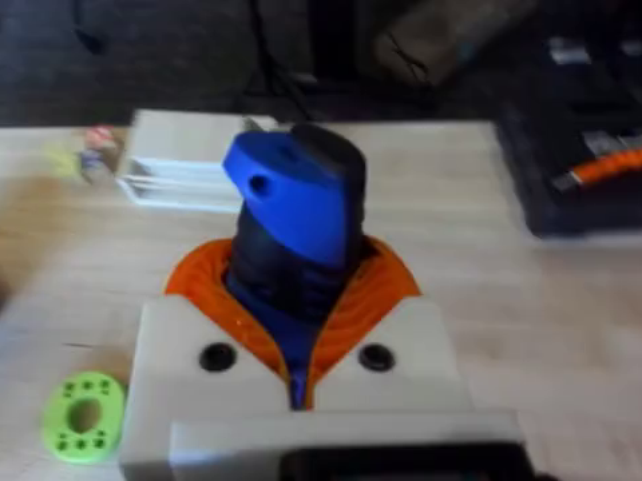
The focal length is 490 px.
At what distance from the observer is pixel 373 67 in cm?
210.5

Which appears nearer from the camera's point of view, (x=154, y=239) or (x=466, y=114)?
(x=154, y=239)

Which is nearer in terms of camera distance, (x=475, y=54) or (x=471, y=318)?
(x=471, y=318)

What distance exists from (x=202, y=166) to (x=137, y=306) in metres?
0.195

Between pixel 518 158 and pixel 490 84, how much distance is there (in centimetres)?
155.1

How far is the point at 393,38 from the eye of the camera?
2.068 m

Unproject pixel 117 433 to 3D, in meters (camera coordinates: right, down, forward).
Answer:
(-0.210, 0.199, 0.494)

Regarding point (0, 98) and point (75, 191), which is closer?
point (75, 191)

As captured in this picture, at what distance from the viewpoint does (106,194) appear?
671 millimetres

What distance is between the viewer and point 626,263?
61.7 centimetres

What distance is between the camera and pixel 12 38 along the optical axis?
89.26 inches

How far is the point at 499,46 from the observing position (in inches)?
84.17

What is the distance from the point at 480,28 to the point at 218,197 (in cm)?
189.5

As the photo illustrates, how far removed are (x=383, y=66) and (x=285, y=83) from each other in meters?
0.411

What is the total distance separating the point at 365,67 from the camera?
210.2 cm

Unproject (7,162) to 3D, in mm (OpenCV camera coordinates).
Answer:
(-472, -118, 706)

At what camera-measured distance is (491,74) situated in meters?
2.054

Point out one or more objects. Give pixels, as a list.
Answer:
- blue screwdriver (292, 219)
